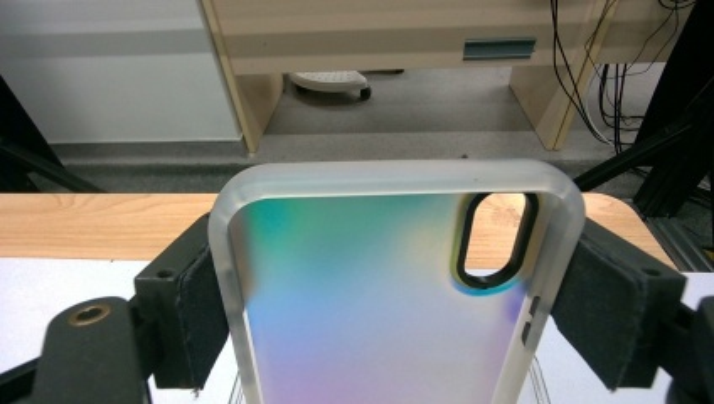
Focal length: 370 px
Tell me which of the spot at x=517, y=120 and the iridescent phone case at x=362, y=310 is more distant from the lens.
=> spot at x=517, y=120
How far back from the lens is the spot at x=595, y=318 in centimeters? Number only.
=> 7.3
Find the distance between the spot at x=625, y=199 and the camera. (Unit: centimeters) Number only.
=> 118.3
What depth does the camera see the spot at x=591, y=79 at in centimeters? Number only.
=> 119.1
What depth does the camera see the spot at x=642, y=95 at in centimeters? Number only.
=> 133.2
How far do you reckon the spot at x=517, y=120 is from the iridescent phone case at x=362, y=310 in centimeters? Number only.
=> 168.5
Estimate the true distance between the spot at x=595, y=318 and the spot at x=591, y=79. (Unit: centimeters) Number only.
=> 140.2
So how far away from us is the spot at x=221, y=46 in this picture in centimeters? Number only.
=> 119.9
